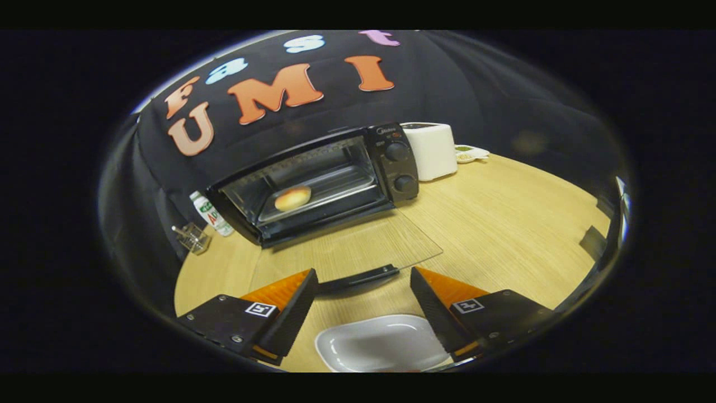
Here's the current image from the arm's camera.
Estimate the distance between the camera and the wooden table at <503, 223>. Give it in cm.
About 21 cm
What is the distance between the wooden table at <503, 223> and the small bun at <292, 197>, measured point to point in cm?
About 36 cm
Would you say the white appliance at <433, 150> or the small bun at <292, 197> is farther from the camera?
The white appliance
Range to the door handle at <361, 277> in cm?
About 20 cm
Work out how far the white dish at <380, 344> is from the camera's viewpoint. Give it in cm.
About 13 cm
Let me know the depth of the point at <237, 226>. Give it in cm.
About 29 cm
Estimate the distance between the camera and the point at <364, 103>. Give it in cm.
About 65 cm
